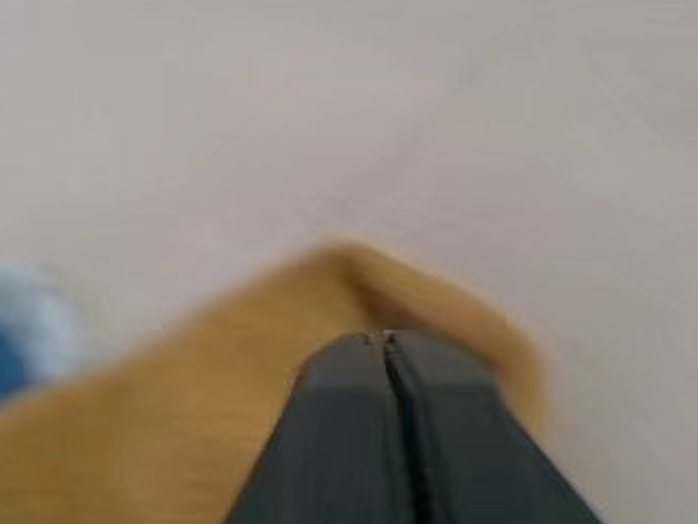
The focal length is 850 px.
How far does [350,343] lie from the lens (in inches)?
3.47

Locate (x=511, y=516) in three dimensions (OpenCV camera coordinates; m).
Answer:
(0.012, 0.019, 0.064)

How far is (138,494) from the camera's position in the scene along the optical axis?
0.143 m

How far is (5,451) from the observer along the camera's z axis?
146 millimetres

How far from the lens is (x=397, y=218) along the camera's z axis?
205 mm

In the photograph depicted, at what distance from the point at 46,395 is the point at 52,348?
0.091ft

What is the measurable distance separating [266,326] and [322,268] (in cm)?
1.9

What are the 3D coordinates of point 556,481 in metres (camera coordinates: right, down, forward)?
(0.017, 0.018, 0.069)

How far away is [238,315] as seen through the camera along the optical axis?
170 millimetres

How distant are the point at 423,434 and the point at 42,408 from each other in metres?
0.104

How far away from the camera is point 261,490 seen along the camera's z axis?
0.068m

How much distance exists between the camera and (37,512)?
0.140 metres

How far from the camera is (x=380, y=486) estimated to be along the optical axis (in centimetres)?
6.6

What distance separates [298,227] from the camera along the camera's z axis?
0.682 feet

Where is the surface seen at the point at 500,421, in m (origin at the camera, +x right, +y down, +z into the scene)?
(0.013, 0.014, 0.074)
